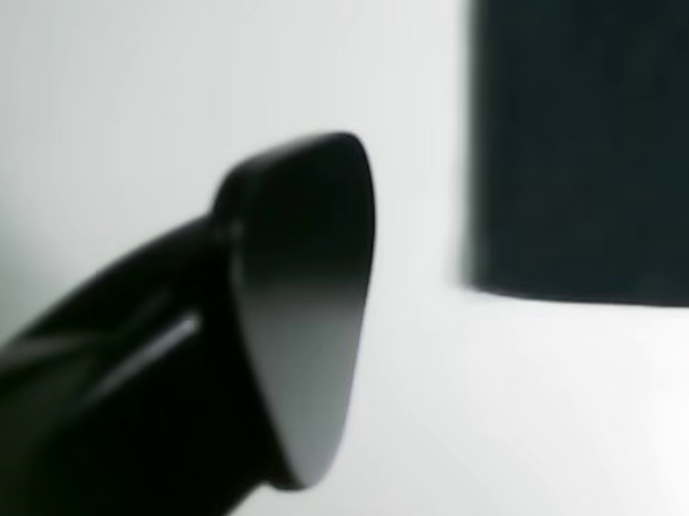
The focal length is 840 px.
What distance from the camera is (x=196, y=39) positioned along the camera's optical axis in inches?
10.29

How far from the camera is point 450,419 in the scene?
9.38 inches

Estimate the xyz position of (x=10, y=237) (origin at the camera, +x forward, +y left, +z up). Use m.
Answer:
(0.250, 0.081, 0.006)

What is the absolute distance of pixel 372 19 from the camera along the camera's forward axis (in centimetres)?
26.4

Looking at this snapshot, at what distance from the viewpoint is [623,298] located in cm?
24.6

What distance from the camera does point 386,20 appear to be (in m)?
0.264

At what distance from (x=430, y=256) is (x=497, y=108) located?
0.052 metres

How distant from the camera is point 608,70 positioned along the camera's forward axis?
26.4 cm

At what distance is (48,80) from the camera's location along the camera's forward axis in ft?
0.851

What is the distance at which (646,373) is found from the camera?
0.239 metres

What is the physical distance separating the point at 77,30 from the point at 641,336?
183 mm

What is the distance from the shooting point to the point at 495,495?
0.233 metres

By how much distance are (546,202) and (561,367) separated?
51 millimetres

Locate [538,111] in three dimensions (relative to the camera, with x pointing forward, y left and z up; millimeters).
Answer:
(261, -61, 47)

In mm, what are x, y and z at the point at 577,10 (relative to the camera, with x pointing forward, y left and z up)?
(269, -76, 84)
